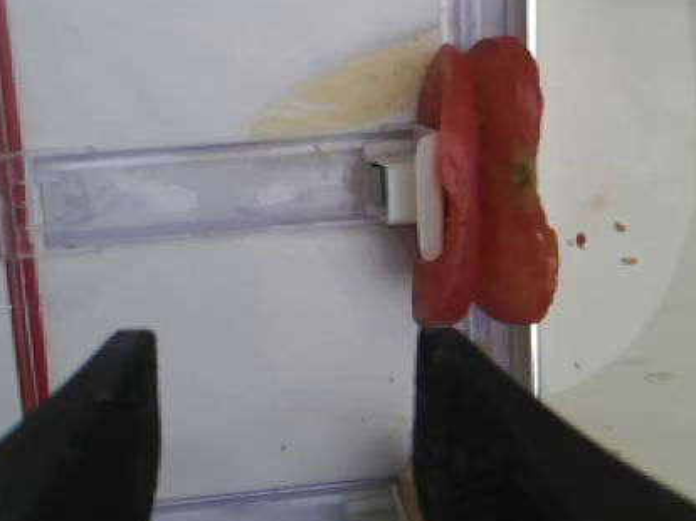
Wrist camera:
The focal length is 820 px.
How far are the tips of the gripper jaws from the tomato slices at (x=490, y=207)? Give it in inches. Don't guess: give none if it isn't shown.
Around 5.9 inches, I'd say.

